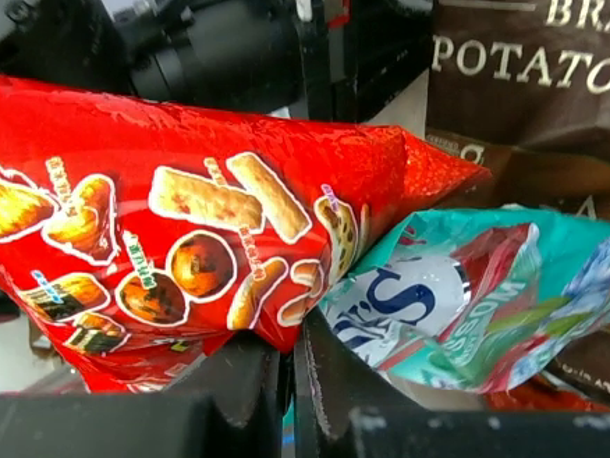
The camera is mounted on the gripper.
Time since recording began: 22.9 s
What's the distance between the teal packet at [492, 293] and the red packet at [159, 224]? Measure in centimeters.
Approximately 9.7 centimetres
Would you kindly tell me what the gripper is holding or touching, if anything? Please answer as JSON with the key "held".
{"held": "red snack packet"}
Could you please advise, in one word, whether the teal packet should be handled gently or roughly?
Gently
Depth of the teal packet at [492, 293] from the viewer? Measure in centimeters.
Approximately 15.2 centimetres
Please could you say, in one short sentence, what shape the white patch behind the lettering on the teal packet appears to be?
The white patch looks rounded.
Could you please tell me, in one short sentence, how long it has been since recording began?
It has been 22.9 s since recording began.
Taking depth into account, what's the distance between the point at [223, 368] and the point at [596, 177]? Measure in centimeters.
Approximately 18.2 centimetres
